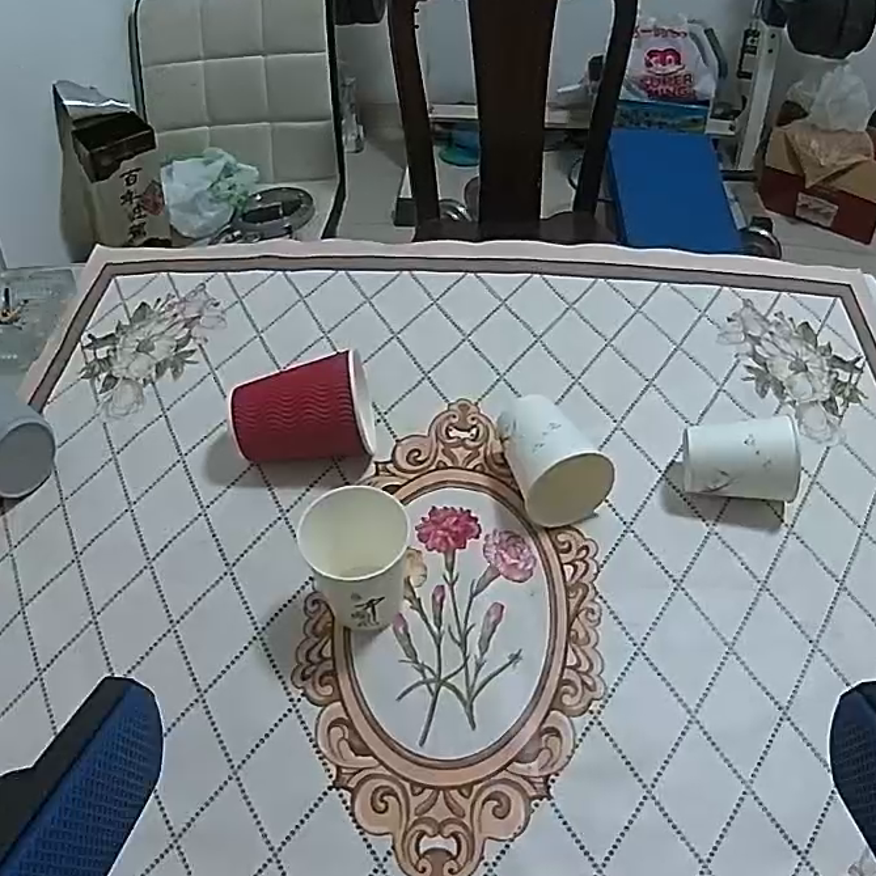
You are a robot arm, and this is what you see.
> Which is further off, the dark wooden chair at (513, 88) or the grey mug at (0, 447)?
dark wooden chair
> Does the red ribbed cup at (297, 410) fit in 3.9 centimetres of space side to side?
no
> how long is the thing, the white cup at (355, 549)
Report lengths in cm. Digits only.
9.7
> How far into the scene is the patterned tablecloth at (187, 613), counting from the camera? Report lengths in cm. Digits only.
55.5
